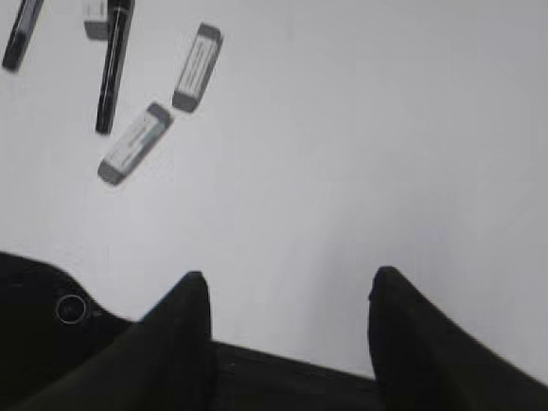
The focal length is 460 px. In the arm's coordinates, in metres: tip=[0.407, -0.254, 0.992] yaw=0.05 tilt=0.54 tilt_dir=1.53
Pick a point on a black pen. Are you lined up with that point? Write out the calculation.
Black pen: pixel (25, 23)
Where the gripper would land: (271, 280)
Gap right in the image ≈ -0.162 m
Gap up in the image ≈ 0.168 m
Image right, in the arm's axes = (cos(yaw), sin(yaw)) = (cos(0.05), sin(0.05)) = (0.999, 0.050)
Image up, in the arm's axes = (-sin(yaw), cos(yaw)) = (-0.050, 0.999)
Move = gap right * image right + gap up * image up = -0.162 * (0.999, 0.050) + 0.168 * (-0.050, 0.999) = (-0.170, 0.160) m
New position = tip + move = (0.407, -0.254) + (-0.170, 0.160) = (0.237, -0.094) m
Distance to move = sqrt((-0.170)^2 + 0.160^2) = 0.233 m
Lined up (within 0.02 m)? 0.233 >= 0.02, so no
